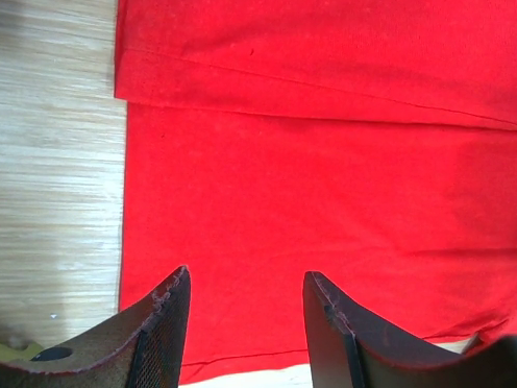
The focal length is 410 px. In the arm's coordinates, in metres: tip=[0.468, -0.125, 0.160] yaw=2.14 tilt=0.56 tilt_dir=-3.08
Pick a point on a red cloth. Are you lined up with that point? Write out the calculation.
Red cloth: at (376, 129)
Going straight down, the gripper lands at: (189, 173)
Gap right in the picture ≈ 0.138 m
Gap up in the picture ≈ 0.025 m
Picture right, in the arm's axes = (cos(yaw), sin(yaw)) = (cos(2.14), sin(2.14)) = (-0.539, 0.842)
Picture up, in the arm's axes = (-sin(yaw), cos(yaw)) = (-0.842, -0.539)
Move = gap right * picture right + gap up * picture up = 0.138 * (-0.539, 0.842) + 0.025 * (-0.842, -0.539) = (-0.095, 0.103) m
Goal = tip + move = (0.468, -0.125) + (-0.095, 0.103) = (0.373, -0.022) m
Distance to move = sqrt((-0.095)^2 + 0.103^2) = 0.140 m
Lined up (within 0.02 m)? 0.140 >= 0.02, so no
